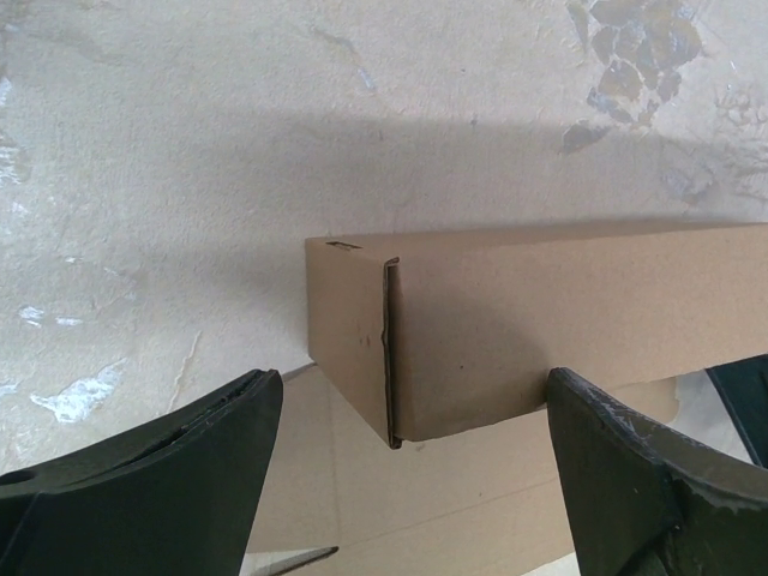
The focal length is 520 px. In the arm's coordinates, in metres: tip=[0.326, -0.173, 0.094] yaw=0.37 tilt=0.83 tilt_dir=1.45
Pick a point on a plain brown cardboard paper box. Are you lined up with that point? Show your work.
Plain brown cardboard paper box: at (443, 507)
Where the gripper would land if lowered straight down: (411, 380)
Offset right in the picture ≈ 0.056 m
Offset up in the picture ≈ -0.097 m
Picture right, in the arm's axes = (cos(yaw), sin(yaw)) = (cos(0.37), sin(0.37)) = (0.932, 0.362)
Picture up, in the arm's axes = (-sin(yaw), cos(yaw)) = (-0.362, 0.932)
Move = offset right * picture right + offset up * picture up = 0.056 * (0.932, 0.362) + (-0.097) * (-0.362, 0.932) = (0.087, -0.070) m
New position = tip + move = (0.326, -0.173) + (0.087, -0.070) = (0.413, -0.243) m
Distance to move = sqrt(0.087^2 + (-0.070)^2) = 0.112 m
Lined up (within 0.02 m)? 0.112 >= 0.02, so no
